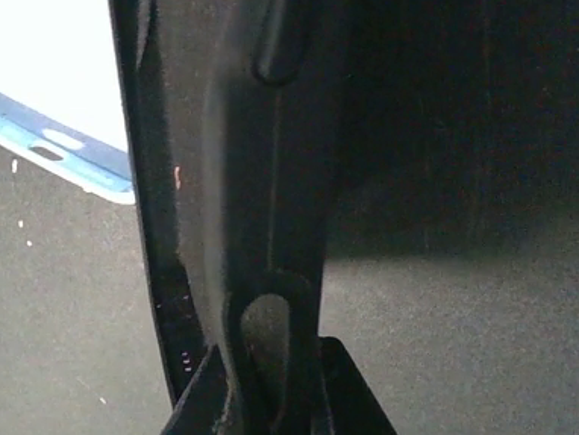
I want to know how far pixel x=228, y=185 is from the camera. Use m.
The camera is 0.062 meters from pixel x=228, y=185.
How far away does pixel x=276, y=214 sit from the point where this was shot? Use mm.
The depth is 62 millimeters.
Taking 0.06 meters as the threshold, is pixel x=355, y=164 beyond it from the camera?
yes
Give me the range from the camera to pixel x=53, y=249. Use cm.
Roughly 18.3 centimeters.
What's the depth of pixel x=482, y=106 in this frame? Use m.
It's 0.103 meters away.
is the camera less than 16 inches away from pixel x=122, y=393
yes
